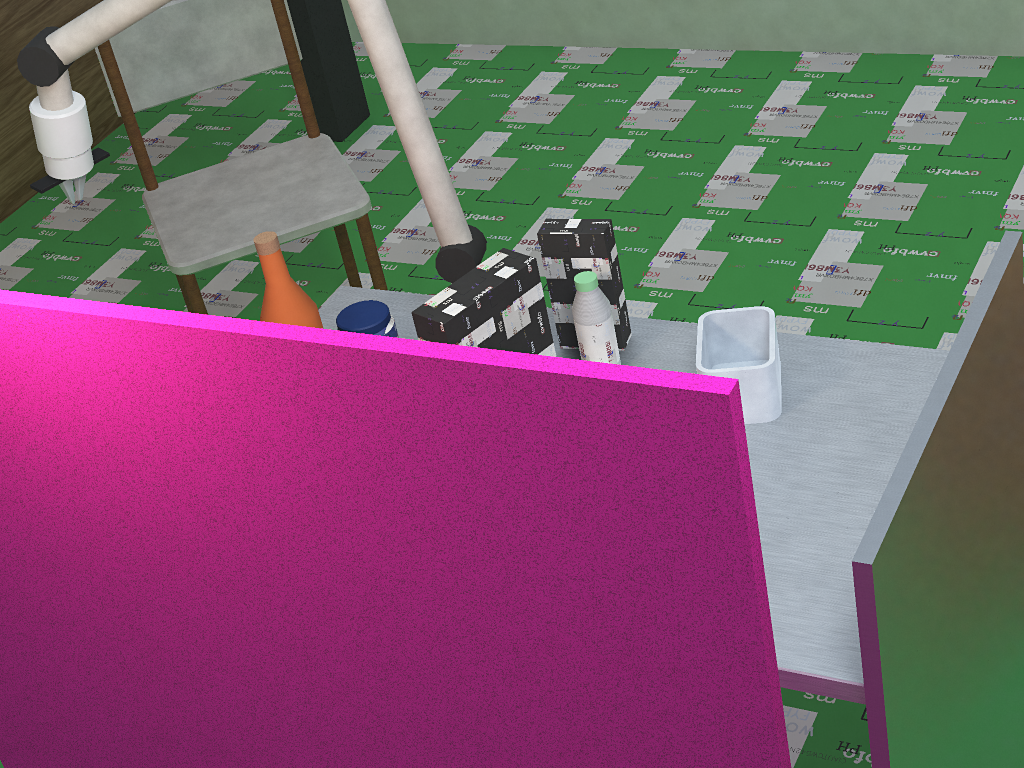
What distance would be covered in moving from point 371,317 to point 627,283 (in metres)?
1.767

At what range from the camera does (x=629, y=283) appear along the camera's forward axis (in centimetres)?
405.2

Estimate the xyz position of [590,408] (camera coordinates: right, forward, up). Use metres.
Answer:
(0.060, 1.336, -0.019)

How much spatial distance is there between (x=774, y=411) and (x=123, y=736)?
87.2cm

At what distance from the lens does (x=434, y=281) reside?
4226mm

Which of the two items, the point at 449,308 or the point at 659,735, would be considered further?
the point at 449,308

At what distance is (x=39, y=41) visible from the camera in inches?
89.99

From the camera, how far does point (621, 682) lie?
151.3cm

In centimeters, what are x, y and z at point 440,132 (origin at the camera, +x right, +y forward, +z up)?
(-20.1, 489.8, 70.7)

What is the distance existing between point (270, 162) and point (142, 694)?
2.149m

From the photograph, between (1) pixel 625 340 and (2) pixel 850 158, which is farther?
(2) pixel 850 158

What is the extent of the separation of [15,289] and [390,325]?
2516 millimetres

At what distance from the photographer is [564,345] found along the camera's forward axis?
239.4 cm

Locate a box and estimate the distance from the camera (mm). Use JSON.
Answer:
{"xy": [575, 257], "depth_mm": 2300}

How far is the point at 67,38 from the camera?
2.270 meters

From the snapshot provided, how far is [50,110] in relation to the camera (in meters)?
2.344

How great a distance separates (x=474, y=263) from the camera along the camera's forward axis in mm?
2344

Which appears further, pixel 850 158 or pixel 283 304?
pixel 850 158
